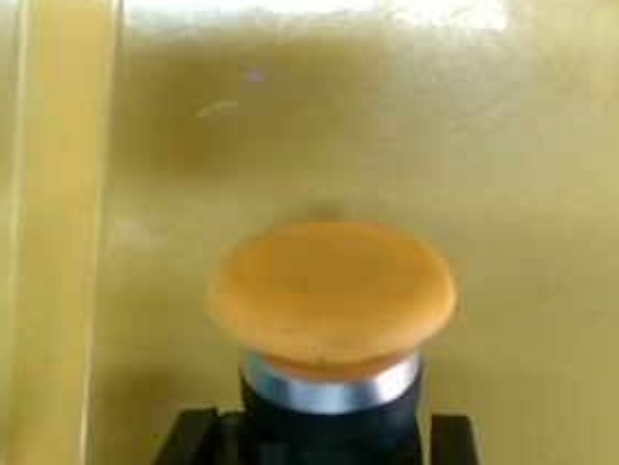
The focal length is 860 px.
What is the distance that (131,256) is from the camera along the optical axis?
7.55 inches

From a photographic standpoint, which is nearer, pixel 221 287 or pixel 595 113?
pixel 221 287

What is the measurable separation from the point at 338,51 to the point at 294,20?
0.012 metres

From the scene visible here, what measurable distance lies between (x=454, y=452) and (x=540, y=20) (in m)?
0.097

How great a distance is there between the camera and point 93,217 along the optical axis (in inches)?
7.39

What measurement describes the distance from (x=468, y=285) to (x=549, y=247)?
21mm

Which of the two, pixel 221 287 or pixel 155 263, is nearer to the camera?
pixel 221 287

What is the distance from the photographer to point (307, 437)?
0.451 ft

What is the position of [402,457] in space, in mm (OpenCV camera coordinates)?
(16, 38, 146)

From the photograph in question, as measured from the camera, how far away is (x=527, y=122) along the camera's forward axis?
0.621 ft

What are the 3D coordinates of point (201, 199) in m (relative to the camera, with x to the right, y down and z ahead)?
(-0.023, -0.008, 0.190)

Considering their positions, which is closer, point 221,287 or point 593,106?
point 221,287

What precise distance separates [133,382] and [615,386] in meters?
0.113

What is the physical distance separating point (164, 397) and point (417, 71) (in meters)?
0.093

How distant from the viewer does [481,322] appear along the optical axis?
0.654 ft

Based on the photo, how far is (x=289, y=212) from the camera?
0.628 ft

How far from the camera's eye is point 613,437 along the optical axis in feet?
0.681

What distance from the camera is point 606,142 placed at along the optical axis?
0.191 meters

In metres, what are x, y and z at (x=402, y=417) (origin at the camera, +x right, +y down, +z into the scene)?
(0.015, 0.030, 0.141)

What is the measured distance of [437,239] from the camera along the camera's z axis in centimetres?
19.4

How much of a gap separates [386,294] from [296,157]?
2.33 inches
